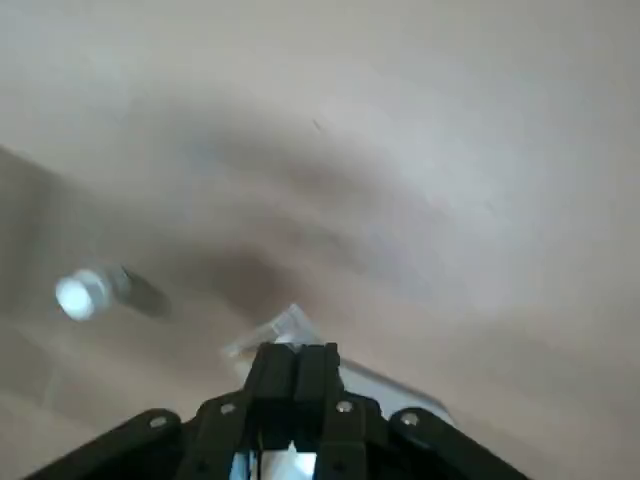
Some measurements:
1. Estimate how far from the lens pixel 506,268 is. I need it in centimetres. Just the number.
33.7
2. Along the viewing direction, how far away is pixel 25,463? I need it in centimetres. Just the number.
42.1
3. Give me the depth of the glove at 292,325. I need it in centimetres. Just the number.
36.4
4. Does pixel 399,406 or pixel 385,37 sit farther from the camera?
pixel 399,406
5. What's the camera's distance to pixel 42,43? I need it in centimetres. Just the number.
33.7
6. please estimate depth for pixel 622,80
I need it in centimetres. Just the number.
30.2
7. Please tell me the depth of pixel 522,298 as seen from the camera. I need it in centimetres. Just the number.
34.1
